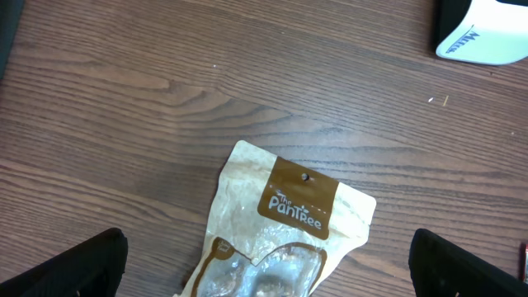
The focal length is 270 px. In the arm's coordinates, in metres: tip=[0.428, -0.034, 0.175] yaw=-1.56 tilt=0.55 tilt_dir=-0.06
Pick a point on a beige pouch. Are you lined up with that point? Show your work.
Beige pouch: at (290, 218)
Spot straight below the gripper: (256, 200)
Offset right in the picture: about 0.032 m
Offset up in the picture: about -0.015 m
Picture right, in the arm's axes = (cos(yaw), sin(yaw)) = (cos(-1.56), sin(-1.56)) = (0.011, -1.000)
Picture up, in the arm's axes = (-sin(yaw), cos(yaw)) = (1.000, 0.011)
Move = offset right * picture right + offset up * picture up = 0.032 * (0.011, -1.000) + (-0.015) * (1.000, 0.011) = (-0.015, -0.032) m
Target = tip + move = (0.428, -0.034) + (-0.015, -0.032) = (0.413, -0.066) m
Length of the move = sqrt((-0.015)^2 + (-0.032)^2) = 0.035 m
Lined up (within 0.02 m)? 0.035 >= 0.02, so no
